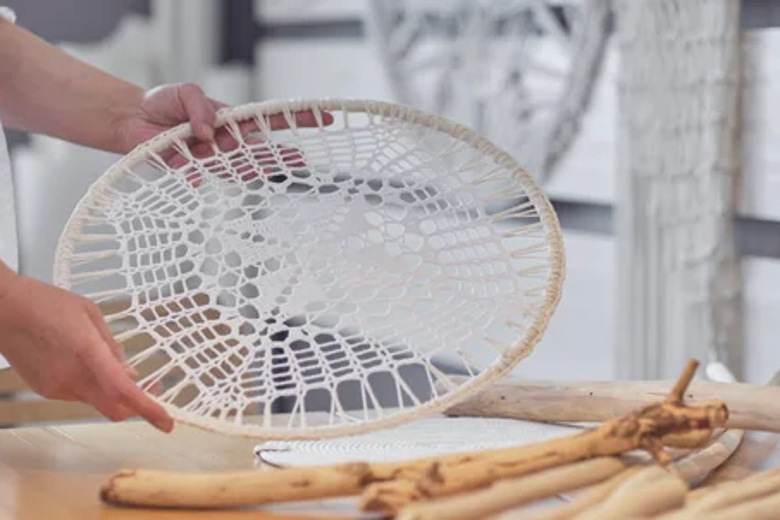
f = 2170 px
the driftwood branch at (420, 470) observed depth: 1.44 metres
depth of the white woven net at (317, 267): 1.92 metres
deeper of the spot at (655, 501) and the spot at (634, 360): The spot at (634, 360)
